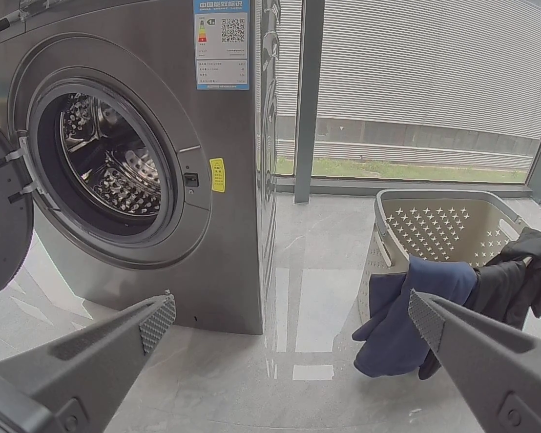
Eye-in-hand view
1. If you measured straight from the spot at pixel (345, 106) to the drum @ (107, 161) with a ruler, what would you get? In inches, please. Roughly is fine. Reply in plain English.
A string stretched from the spot at pixel (345, 106) to the drum @ (107, 161) would measure 37 inches.
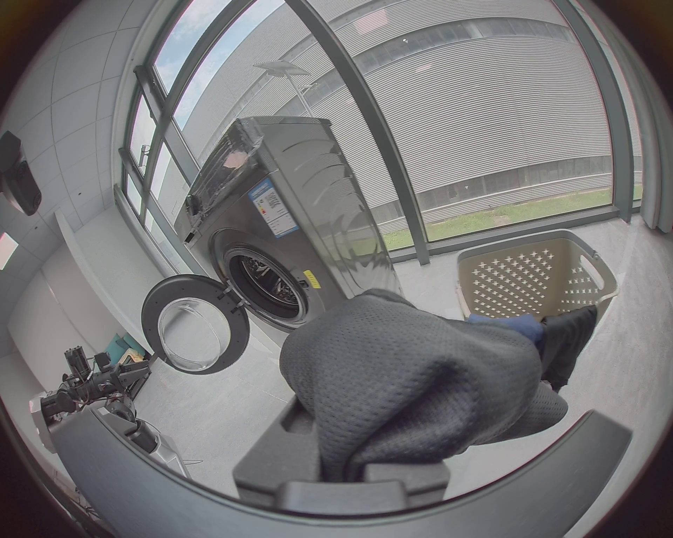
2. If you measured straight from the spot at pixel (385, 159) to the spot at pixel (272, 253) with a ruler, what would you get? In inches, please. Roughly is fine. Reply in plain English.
A string stretched from the spot at pixel (385, 159) to the spot at pixel (272, 253) would measure 26 inches.
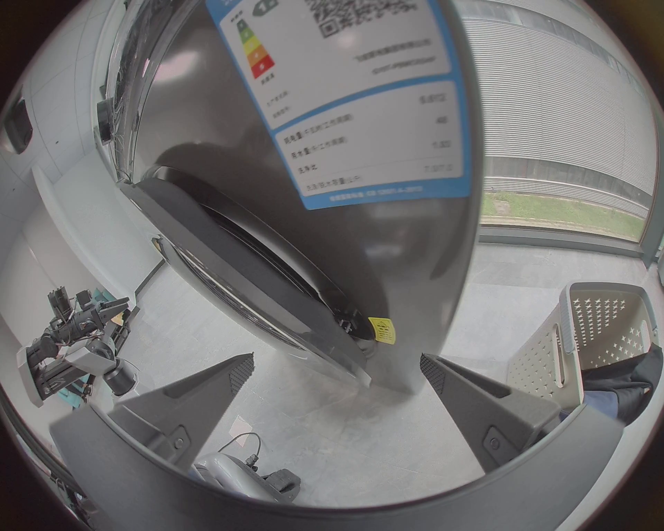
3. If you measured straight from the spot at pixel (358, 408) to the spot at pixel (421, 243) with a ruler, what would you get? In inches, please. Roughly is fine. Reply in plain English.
A string stretched from the spot at pixel (358, 408) to the spot at pixel (421, 243) would measure 24 inches.
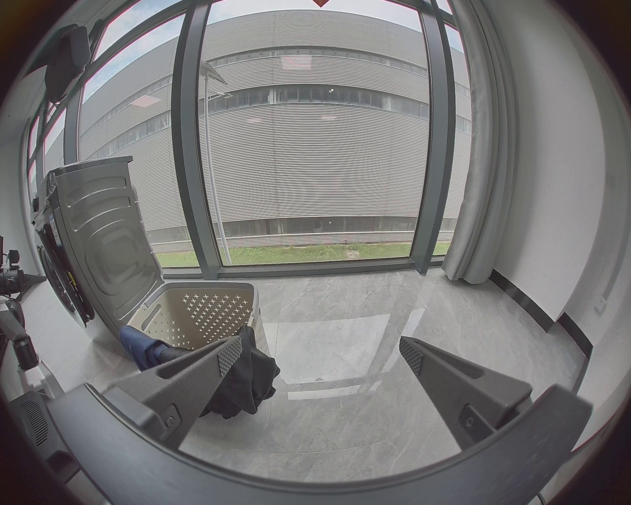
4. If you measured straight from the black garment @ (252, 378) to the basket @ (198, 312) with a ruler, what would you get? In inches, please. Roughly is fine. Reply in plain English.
A string stretched from the black garment @ (252, 378) to the basket @ (198, 312) would measure 15 inches.
